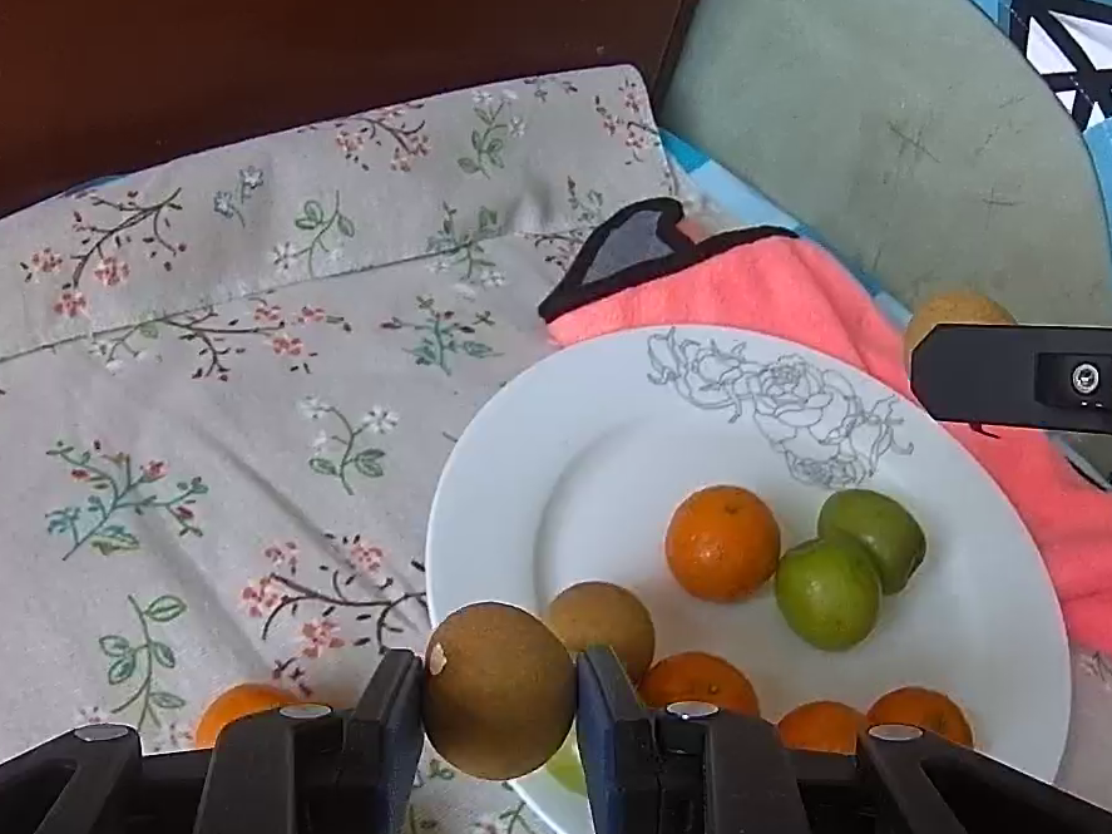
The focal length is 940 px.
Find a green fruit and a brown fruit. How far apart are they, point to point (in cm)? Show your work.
Green fruit: at (865, 516), depth: about 26.4 cm
Brown fruit: at (495, 667), depth: about 14.0 cm
Gap in the image plane: about 10.8 cm
Depth gap = 26.4 - 14.0 = 12.4 cm
Straight-line distance = sqrt(gap in the image plane^2 + depth gap^2) = sqrt(10.8^2 + 12.4^2) = 16.4 cm
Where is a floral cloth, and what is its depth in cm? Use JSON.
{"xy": [113, 453], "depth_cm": 26.7}
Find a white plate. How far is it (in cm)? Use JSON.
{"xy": [566, 480], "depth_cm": 28.2}
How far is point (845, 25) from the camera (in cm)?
40.9
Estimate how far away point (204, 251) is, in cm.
31.7
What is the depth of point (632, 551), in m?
0.272
